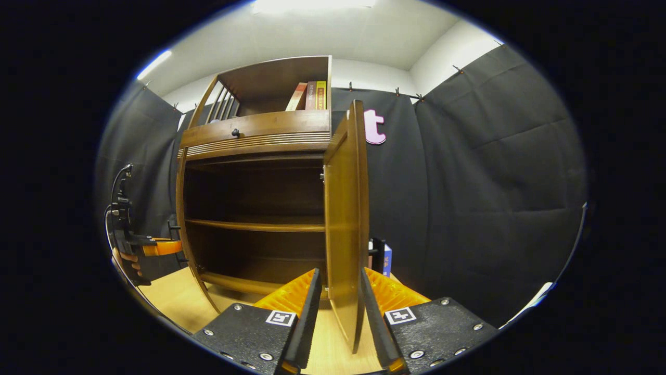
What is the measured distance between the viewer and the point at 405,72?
174.5 cm

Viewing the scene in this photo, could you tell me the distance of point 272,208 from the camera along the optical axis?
31.97 inches

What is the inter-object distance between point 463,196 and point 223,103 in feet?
5.135

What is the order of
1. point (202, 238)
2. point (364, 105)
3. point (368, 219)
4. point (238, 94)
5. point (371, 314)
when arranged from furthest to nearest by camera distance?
point (364, 105) > point (238, 94) > point (202, 238) > point (368, 219) > point (371, 314)

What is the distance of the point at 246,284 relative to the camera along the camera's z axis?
46.6 centimetres

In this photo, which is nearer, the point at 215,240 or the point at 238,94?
the point at 215,240

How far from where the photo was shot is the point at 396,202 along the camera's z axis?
102.5 centimetres

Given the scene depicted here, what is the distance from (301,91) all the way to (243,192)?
66.0 centimetres

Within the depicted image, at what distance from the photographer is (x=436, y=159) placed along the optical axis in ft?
3.115

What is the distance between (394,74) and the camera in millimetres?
1730

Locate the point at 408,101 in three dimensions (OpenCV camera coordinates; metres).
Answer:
(0.615, -0.842, 1.094)

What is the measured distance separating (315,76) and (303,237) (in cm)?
101.4

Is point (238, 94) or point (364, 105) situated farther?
point (364, 105)

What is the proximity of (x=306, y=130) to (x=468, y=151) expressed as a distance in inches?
34.85

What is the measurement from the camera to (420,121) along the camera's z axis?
1.080m

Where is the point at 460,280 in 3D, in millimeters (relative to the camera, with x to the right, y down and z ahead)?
(757, 605, 639)

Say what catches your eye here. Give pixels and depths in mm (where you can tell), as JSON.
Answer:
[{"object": "shelf", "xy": [255, 225], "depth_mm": 475}, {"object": "wooden floor", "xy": [171, 307]}, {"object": "drawer knob", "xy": [235, 133], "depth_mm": 430}]

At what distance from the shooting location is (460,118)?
2.340 feet
